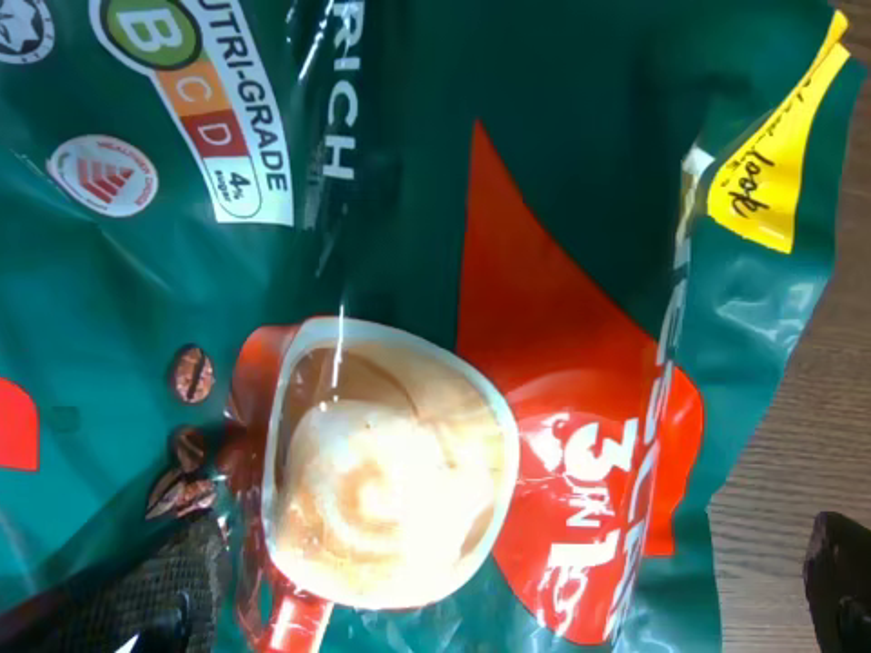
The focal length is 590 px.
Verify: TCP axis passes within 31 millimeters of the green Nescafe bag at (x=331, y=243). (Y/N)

N.

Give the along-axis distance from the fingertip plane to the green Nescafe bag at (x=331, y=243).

0.020 meters.

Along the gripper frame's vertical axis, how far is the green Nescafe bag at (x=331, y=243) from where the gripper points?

Up 0.044 meters.

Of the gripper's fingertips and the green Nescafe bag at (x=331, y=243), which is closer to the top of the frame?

The green Nescafe bag at (x=331, y=243).

